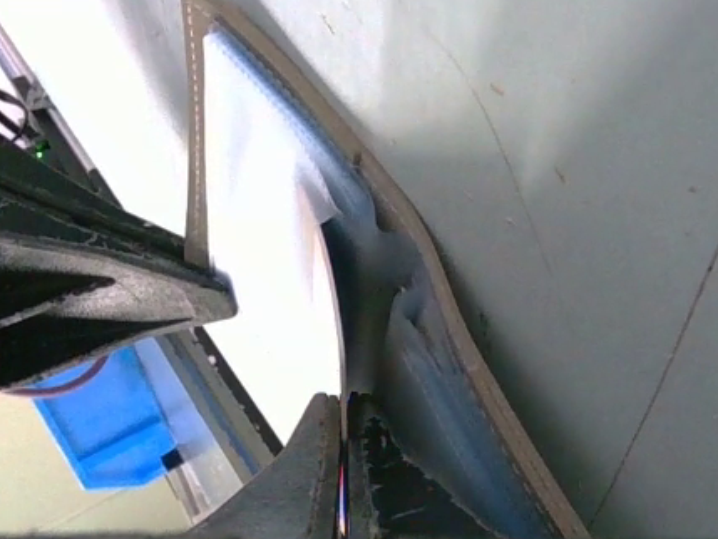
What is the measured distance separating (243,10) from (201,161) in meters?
0.050

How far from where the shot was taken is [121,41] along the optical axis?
246 mm

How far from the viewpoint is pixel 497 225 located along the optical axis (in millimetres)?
102

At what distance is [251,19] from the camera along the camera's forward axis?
0.145 m

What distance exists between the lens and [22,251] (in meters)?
0.188

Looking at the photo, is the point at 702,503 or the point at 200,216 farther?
the point at 200,216

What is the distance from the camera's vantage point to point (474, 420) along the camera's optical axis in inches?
4.71

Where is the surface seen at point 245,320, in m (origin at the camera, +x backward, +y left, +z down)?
(-0.248, 0.039, 0.018)

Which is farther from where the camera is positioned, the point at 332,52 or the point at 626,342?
the point at 332,52

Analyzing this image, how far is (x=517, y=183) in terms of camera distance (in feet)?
0.310

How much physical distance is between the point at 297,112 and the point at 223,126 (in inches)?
1.47

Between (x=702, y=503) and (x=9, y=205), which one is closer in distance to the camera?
(x=702, y=503)

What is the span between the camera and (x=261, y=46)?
0.465 ft

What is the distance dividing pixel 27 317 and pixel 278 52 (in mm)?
116

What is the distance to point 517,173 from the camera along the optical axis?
9.4 cm

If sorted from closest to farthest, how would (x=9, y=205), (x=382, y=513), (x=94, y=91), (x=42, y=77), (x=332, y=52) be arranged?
(x=382, y=513) → (x=332, y=52) → (x=9, y=205) → (x=94, y=91) → (x=42, y=77)

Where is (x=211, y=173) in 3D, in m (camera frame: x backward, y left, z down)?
(-0.188, 0.038, -0.025)

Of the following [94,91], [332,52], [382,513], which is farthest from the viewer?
[94,91]

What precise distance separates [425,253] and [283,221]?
0.059 meters

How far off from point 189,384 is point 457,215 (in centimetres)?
35.9

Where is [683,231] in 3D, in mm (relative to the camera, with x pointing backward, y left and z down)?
(-74, -33, -4)

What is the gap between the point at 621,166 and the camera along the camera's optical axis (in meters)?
0.078

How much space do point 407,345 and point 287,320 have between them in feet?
0.245
